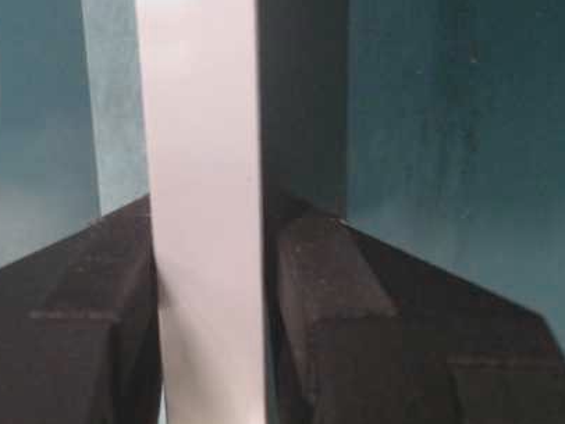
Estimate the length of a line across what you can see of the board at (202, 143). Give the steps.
Real size ≈ 1.4 cm
Edge pixels: (146, 145), (259, 142)
Apparent size = √((259 - 146)² + (145 - 142)²) = 113 px
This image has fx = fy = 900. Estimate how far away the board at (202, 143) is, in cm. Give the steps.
Depth = focal length × real size / apparent size = 900 × 1.4 / 113 = 11.2 cm
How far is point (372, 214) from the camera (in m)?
0.17
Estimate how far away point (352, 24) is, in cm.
15.9
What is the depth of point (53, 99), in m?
0.17
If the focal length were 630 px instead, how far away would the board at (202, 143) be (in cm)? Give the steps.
Depth = focal length × real size / apparent size = 630 × 1.4 / 113 = 7.8 cm
